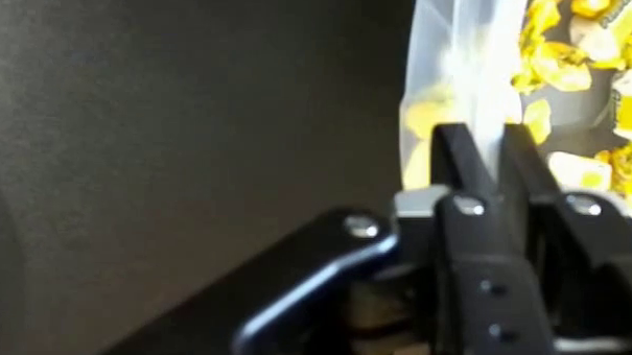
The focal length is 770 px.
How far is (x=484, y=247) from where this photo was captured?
0.375 feet

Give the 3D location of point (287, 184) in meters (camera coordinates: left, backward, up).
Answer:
(0.010, -0.289, -0.002)

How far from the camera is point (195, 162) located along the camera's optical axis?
0.909 feet

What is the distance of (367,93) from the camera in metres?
0.281

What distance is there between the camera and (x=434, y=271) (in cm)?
12.0

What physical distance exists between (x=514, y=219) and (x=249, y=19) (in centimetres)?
14.0

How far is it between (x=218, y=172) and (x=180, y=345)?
0.186 meters

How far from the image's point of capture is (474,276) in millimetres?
102

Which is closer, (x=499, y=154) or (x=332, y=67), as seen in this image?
(x=499, y=154)

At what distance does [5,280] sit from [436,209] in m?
0.202

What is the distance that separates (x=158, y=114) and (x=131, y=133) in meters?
0.011

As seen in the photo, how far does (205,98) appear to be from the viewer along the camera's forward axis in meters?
0.268

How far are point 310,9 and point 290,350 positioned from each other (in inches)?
6.90

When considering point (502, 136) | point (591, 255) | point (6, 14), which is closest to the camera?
point (591, 255)

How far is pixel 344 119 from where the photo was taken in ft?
0.930

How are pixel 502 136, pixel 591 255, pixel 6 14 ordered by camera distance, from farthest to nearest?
pixel 6 14 > pixel 502 136 > pixel 591 255

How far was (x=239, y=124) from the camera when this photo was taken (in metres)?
0.275

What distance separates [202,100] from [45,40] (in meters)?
0.054

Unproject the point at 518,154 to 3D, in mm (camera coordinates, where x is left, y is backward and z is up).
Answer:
(-41, -153, 5)

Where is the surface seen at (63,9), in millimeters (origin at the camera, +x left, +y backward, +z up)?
(82, -248, 55)

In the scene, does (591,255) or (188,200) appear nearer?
(591,255)

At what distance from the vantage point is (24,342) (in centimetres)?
29.2

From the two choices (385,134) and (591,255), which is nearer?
(591,255)
